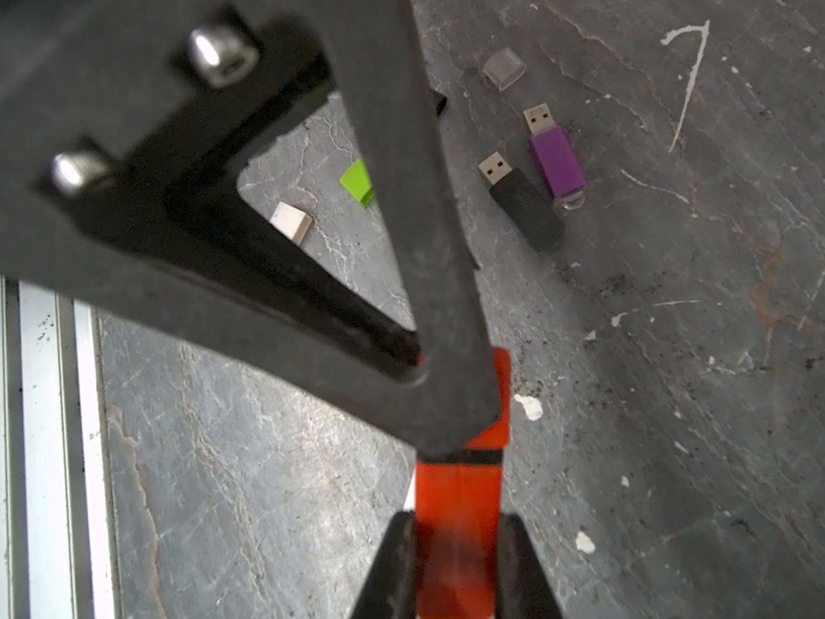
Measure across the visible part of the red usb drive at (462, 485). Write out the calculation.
Real size ≈ 1.7 cm
Edge pixels: (414, 481), (501, 489)
Size in the image = √((501 − 414)² + (489 − 481)²) = 87 px
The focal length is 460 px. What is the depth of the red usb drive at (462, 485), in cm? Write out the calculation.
Distance from the camera = focal length × real size / size in the image = 460 × 1.7 / 87 = 9.0 cm
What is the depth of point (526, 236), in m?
0.21
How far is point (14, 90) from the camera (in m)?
0.05
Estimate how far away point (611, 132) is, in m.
0.22
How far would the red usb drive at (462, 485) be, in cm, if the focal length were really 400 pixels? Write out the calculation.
Distance from the camera = focal length × real size / size in the image = 400 × 1.7 / 87 = 7.8 cm
